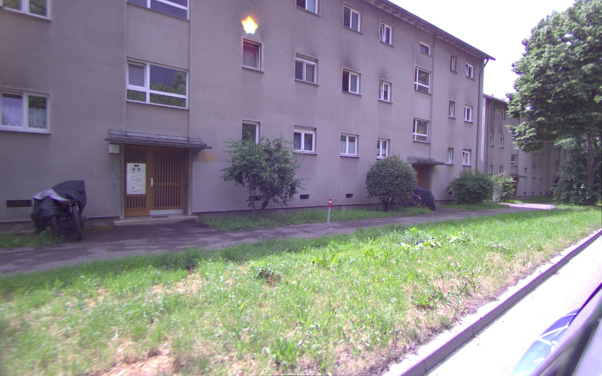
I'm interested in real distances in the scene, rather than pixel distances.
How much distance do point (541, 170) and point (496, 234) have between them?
3805cm

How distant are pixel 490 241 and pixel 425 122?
41.9 feet

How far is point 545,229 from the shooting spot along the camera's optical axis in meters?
8.53

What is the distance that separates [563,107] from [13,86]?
90.8 feet

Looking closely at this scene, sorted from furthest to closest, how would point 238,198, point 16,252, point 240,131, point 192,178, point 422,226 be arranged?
point 240,131, point 238,198, point 192,178, point 422,226, point 16,252

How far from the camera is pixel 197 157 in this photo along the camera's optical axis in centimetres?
1011

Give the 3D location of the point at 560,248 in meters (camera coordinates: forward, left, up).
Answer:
(6.78, -5.75, -1.35)

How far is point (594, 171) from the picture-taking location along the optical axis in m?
21.8

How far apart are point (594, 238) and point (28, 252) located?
13739 mm

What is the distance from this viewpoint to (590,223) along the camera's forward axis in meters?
10.9

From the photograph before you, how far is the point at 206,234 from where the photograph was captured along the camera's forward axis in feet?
23.9

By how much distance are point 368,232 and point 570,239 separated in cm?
526

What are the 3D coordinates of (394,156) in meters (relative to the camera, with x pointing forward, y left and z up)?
(13.01, -4.10, 1.13)

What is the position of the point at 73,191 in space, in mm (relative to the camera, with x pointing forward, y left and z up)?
(6747, 4845, -156)

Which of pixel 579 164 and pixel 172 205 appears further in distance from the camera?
pixel 579 164

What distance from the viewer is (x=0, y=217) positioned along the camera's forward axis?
747 centimetres

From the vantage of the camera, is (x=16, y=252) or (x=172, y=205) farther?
(x=172, y=205)

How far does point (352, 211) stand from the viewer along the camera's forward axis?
1200cm

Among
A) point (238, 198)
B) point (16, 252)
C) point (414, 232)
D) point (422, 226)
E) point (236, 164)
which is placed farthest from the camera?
point (238, 198)

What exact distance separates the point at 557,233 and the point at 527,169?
32576 millimetres

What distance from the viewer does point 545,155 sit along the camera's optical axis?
122ft

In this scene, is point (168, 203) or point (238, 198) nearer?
point (168, 203)

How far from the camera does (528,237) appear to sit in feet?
24.5
